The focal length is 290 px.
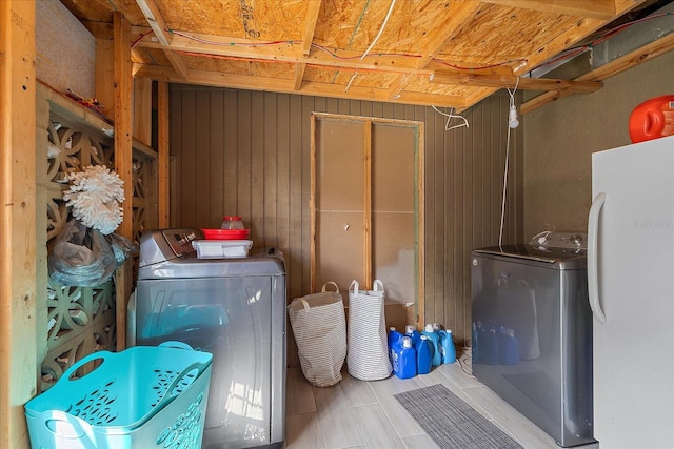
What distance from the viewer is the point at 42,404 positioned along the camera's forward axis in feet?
3.17

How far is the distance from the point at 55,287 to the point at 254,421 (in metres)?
1.06

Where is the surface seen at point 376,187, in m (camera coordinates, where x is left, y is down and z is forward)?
(-0.35, -0.32, 2.59)

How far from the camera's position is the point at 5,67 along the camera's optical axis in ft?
2.89

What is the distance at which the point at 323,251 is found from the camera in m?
2.47

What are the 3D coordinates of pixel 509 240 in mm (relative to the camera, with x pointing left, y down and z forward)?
(-1662, 152, 2842)

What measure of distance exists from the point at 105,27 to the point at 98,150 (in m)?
0.67

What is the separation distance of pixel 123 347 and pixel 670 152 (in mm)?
2604

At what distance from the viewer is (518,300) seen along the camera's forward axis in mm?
1765

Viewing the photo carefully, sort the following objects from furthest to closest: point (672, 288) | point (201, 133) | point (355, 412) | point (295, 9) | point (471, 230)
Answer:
point (471, 230) > point (201, 133) > point (355, 412) > point (295, 9) > point (672, 288)

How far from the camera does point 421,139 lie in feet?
8.62

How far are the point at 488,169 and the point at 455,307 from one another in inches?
52.2

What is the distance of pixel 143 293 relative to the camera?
141 centimetres

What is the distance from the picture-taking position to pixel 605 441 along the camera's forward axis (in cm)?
142

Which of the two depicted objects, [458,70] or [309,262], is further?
[309,262]

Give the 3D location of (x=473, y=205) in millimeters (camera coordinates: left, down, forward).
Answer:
(-1275, -177, 2752)

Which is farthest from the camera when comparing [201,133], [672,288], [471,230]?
[471,230]

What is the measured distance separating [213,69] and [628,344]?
9.18 feet

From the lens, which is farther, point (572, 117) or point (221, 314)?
point (572, 117)

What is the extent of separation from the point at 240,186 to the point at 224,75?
79cm

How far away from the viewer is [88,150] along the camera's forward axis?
137cm

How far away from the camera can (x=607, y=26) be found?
1.97m

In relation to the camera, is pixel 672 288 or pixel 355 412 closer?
pixel 672 288
